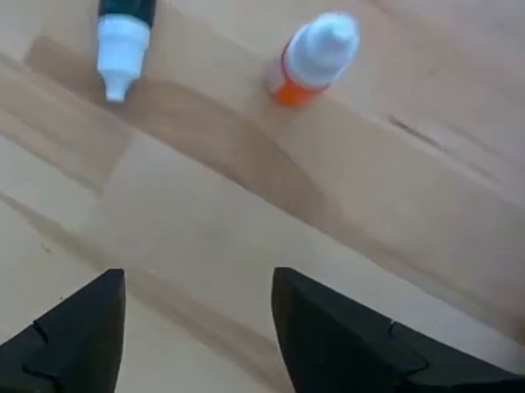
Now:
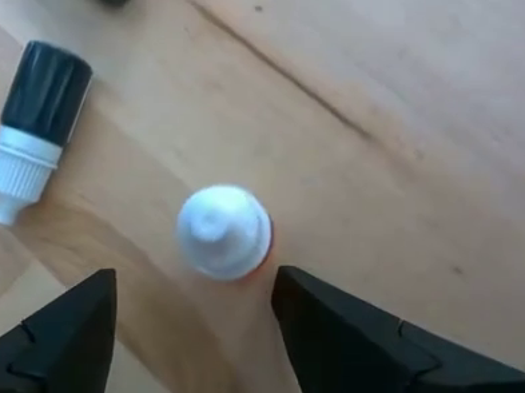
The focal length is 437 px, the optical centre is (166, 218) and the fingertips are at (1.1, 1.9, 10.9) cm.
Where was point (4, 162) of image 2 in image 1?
[112, 46]
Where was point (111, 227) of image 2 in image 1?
[196, 91]
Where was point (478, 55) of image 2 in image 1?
out of view
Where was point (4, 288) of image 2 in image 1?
[115, 160]
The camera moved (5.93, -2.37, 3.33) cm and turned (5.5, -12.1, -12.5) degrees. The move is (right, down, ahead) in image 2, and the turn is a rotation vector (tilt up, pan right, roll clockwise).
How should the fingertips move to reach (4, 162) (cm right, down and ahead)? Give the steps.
In image 1: (112, 46)
Lens distortion: small
Corrected for the turn = (112, 46) rotated by (-5.5, 12.1, 12.5) degrees = (237, 95)
Parallax in x = 237 - 4 = 233 px
Pixels from centre = 237 - 166 = 71 px
Depth = (focal length · move right - pixels from centre · move ahead) / parallax = (437 · 5.93 - 71 · 3.33) / 233 = (2591.41 - 236.43) / 233 = 2354.98 / 233 = 10.1 cm
Right of the camera = (x - centre x) · depth / focal length = (4 - 166) · 10.1 / 437 = -3.7 cm
Down from the camera = (y - centre y) · depth / focal length = (162 - 218) · 10.1 / 437 = -1.3 cm
From the fingertips = (right, down, depth) - fingertips = (-3.7, -1.3, 10.1) - (1.1, 1.9, 10.9) = (-4.8, -3.2, -0.8) cm
Between the fingers? no
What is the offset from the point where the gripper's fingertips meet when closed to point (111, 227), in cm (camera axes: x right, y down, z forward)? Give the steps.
In image 1: (196, 91)
Lens distortion: small
Corrected for the turn = (196, 91) rotated by (-5.5, 12.1, 12.5) degrees = (312, 151)
Parallax in x = 312 - 111 = 201 px
Pixels from centre = 312 - 166 = 146 px
Depth = (focal length · move right - pixels from centre · move ahead) / parallax = (437 · 5.93 - 146 · 3.33) / 201 = (2591.41 - 486.18) / 201 = 2105.23 / 201 = 10.5 cm
Right of the camera = (x - centre x) · depth / focal length = (111 - 166) · 10.5 / 437 = -1.3 cm
Down from the camera = (y - centre y) · depth / focal length = (227 - 218) · 10.5 / 437 = 0.2 cm
From the fingertips = (right, down, depth) - fingertips = (-1.3, 0.2, 10.5) - (1.1, 1.9, 10.9) = (-2.4, -1.7, -0.4) cm
Between the fingers? maybe
